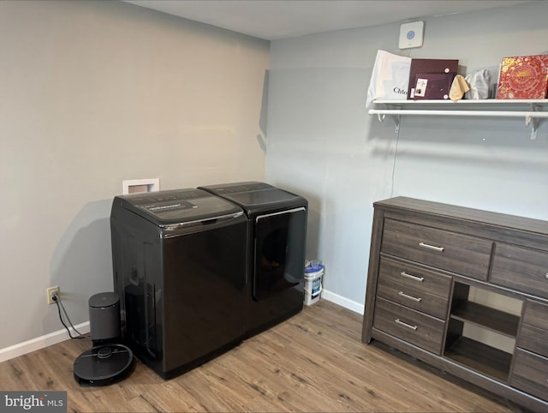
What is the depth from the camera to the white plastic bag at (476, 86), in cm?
219.1
